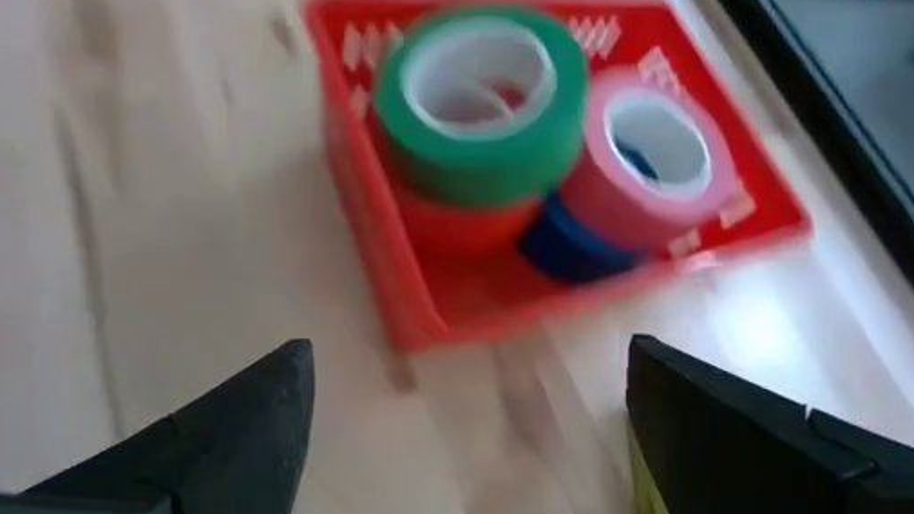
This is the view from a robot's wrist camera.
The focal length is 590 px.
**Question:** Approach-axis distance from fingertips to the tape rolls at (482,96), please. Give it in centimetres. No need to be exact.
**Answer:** ~10 cm.

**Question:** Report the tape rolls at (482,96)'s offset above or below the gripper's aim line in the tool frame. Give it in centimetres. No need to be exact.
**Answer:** Up: 4 cm.

